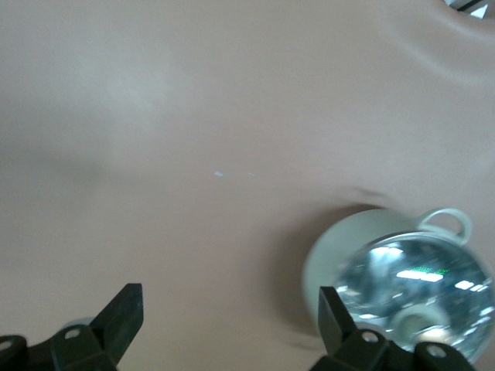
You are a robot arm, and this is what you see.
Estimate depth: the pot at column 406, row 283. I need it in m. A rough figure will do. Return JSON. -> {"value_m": 0.44}
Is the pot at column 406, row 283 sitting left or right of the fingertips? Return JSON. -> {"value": "right"}
